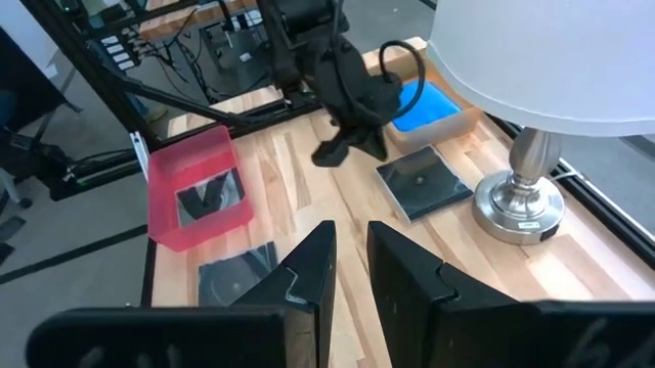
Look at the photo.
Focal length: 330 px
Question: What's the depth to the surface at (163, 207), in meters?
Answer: 0.662 meters

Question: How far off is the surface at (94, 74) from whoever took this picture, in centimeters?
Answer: 63.1 centimeters

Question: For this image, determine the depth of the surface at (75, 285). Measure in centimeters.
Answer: 169.8 centimeters

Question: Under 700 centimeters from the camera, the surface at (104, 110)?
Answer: yes

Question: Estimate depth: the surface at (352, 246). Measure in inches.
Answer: 22.1 inches

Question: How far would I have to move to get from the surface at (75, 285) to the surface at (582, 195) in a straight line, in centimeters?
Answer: 213.0 centimeters

